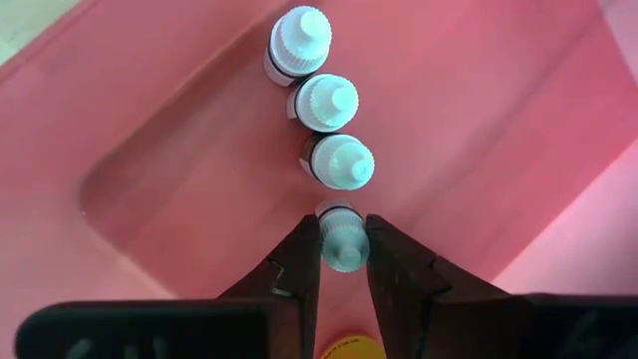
What's the z-distance of pixel (531, 270) from the camera, in m? Tell me briefly. Answer: Estimated at 0.173 meters.
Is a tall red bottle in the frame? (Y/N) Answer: N
Can you see a small bottle? (Y/N) Answer: Y
